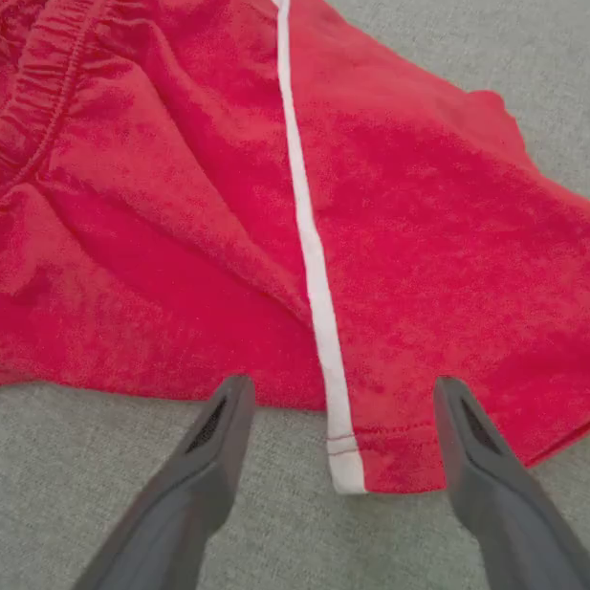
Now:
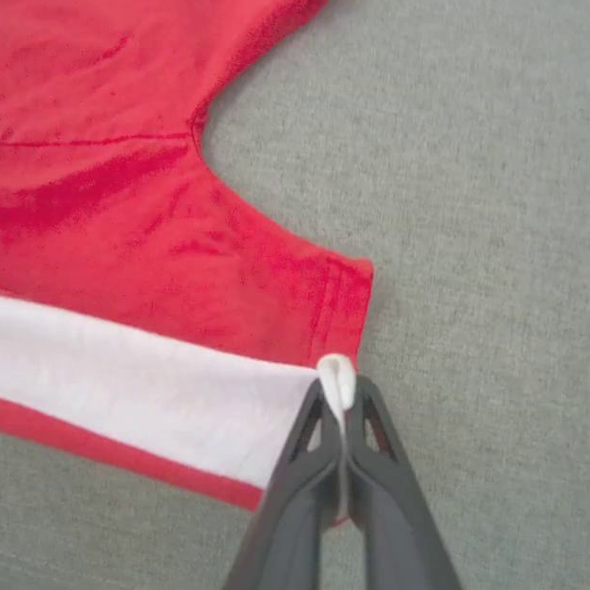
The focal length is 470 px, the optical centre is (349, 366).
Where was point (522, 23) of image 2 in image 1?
out of view
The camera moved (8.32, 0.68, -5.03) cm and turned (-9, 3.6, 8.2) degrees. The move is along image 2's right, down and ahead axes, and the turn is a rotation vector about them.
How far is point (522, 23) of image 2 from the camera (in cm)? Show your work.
In image 1: out of view, so can't triangulate
Estimated depth ≈ 25.8 cm
